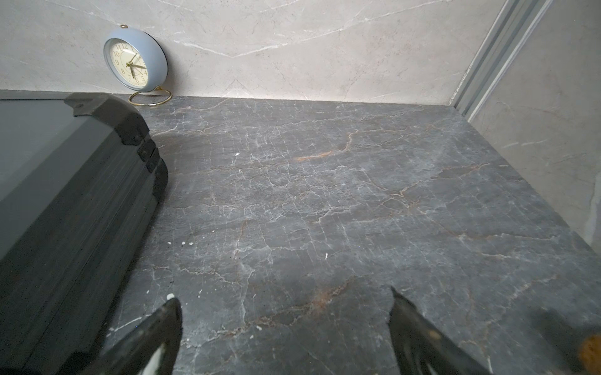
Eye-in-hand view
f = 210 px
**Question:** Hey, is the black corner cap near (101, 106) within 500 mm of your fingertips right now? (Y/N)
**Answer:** Y

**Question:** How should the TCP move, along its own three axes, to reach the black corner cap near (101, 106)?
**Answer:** left by 151 mm, up by 68 mm, forward by 112 mm

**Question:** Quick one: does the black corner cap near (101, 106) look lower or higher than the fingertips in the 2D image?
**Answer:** higher

